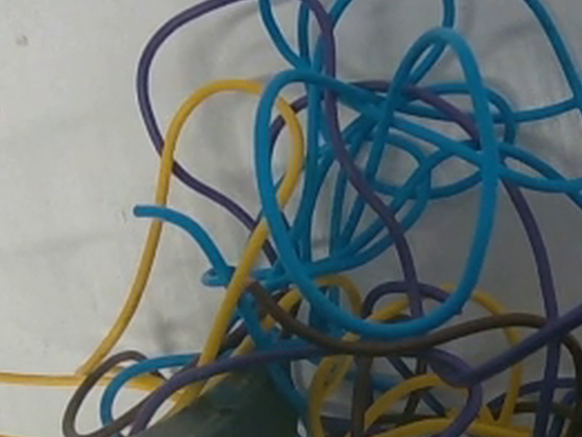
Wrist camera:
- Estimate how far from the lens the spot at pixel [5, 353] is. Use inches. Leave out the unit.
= 8.0
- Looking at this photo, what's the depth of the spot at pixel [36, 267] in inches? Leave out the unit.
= 7.7
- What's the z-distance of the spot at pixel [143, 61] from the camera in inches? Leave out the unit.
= 7.0
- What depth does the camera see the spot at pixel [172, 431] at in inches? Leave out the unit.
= 4.3
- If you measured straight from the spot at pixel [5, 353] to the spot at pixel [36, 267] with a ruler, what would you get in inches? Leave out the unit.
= 0.9
